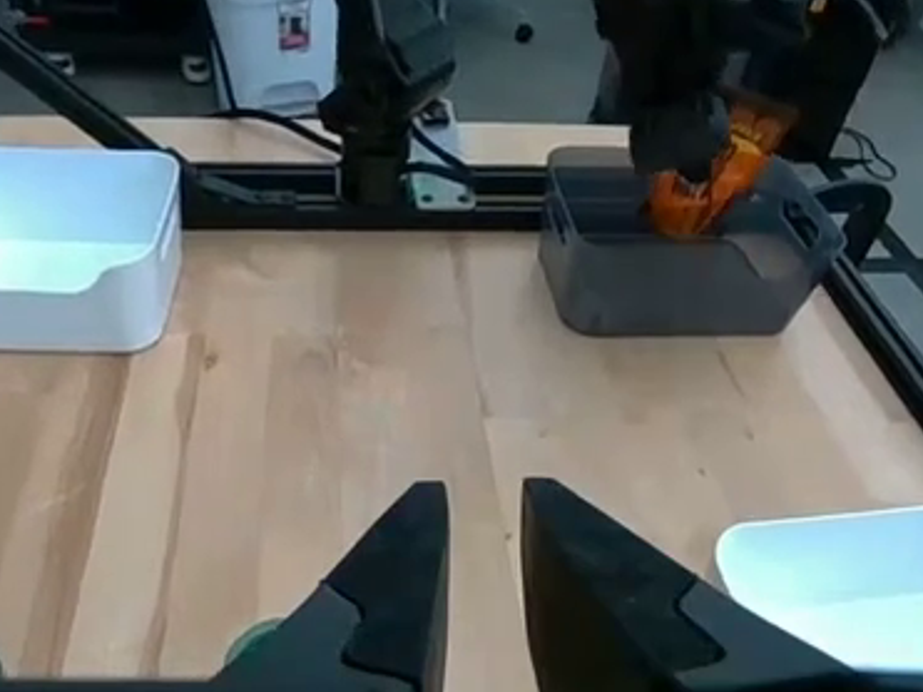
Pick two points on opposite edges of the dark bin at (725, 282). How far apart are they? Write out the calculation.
Actual size ≈ 21.2 cm
Edge pixels: (541, 242), (842, 242)
Size in pixels = 842 − 541 = 301 px
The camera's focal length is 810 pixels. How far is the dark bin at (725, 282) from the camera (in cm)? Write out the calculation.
Depth = focal length × actual size / size in pixels = 810 × 21.2 / 301 = 57.0 cm
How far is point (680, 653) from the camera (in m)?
0.063
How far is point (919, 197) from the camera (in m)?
2.392
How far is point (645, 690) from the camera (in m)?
0.064
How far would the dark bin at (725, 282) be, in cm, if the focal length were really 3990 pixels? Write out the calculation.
Depth = focal length × actual size / size in pixels = 3990 × 21.2 / 301 = 281.0 cm
